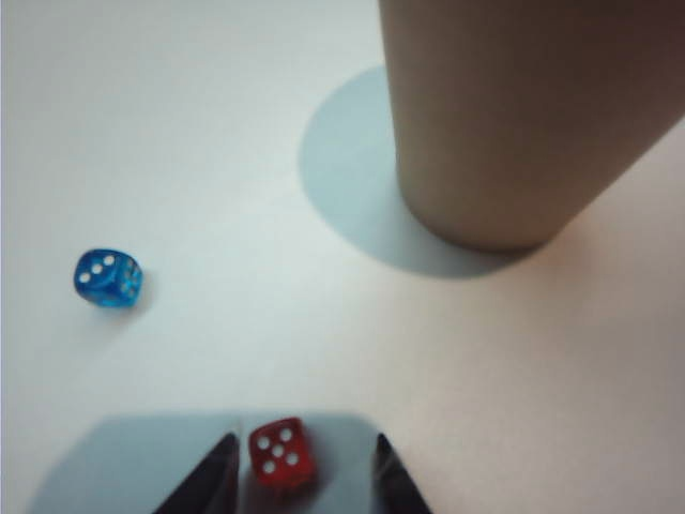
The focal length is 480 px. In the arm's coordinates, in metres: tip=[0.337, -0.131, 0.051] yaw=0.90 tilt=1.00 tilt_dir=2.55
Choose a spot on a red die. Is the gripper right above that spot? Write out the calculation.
Red die: at (282, 453)
Going straight down, the gripper lands at: (311, 457)
Gap right in the picture ≈ -0.006 m
Gap up in the picture ≈ 0.001 m
Picture right, in the arm's axes = (cos(yaw), sin(yaw)) = (cos(0.90), sin(0.90)) = (0.622, 0.783)
Picture up, in the arm's axes = (-sin(yaw), cos(yaw)) = (-0.783, 0.622)
Move = gap right × picture right + gap up × picture up = -0.006 × (0.622, 0.783) + 0.001 × (-0.783, 0.622) = (-0.005, -0.004) m
Target = tip + move = (0.337, -0.131) + (-0.005, -0.004) = (0.332, -0.135) m
Distance to move = √((-0.005)² + (-0.004)²) = 0.006 m
Lined up (within 0.02 m)? 0.006 < 0.02, so yes
